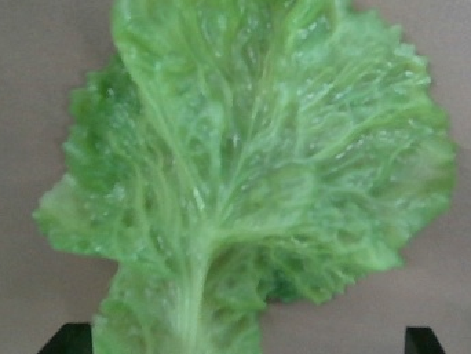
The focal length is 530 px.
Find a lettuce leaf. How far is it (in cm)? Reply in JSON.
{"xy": [259, 149], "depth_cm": 15.0}
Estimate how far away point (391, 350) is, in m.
0.19
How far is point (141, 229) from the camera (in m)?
0.16
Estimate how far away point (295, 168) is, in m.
0.15
